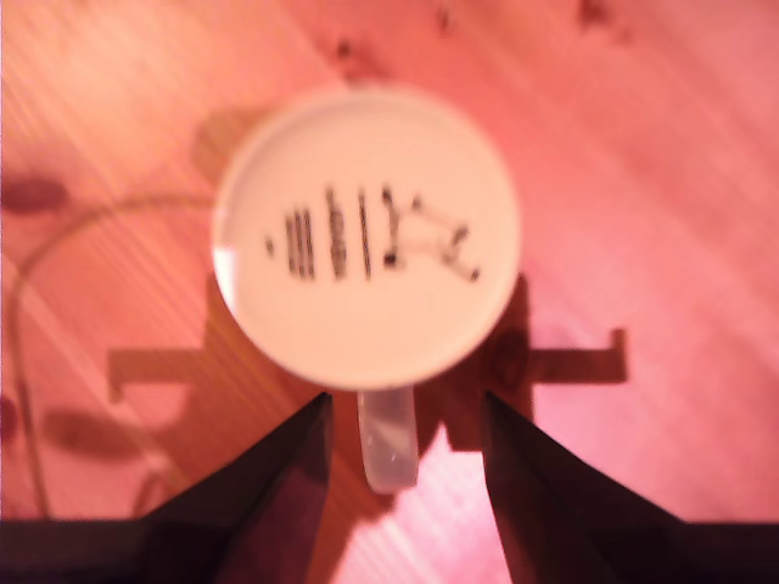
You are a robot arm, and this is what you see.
**1.4 inches of clearance, enough for the cup?**
No

**Camera-to-cup range? A rough figure will do.**
The cup sits about 5 inches away.

